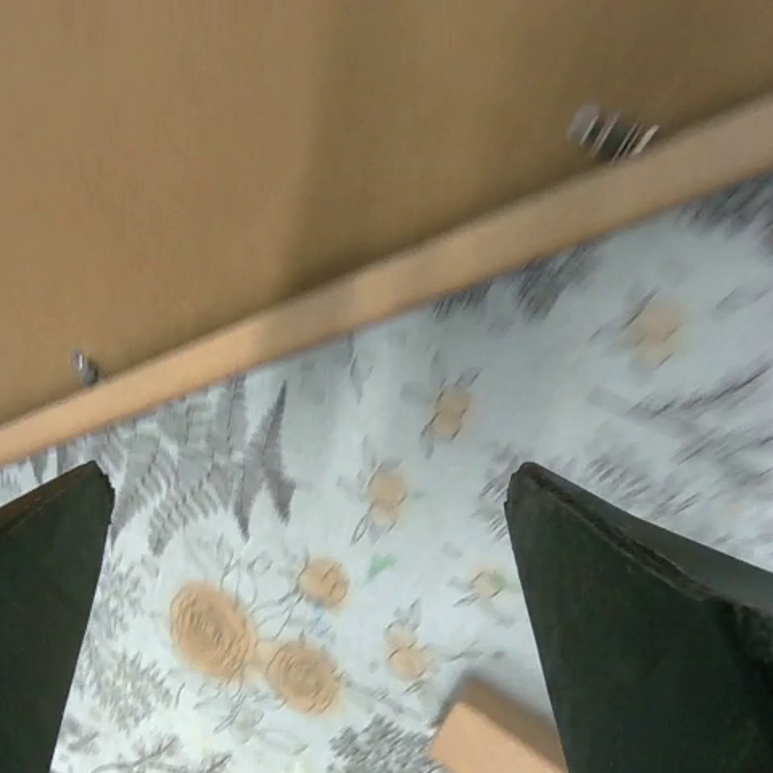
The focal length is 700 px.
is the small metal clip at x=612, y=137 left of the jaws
No
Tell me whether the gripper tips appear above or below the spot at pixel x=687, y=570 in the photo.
Above
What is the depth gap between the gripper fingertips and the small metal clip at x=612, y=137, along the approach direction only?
About 8.7 centimeters
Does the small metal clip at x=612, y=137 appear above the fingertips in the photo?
Yes
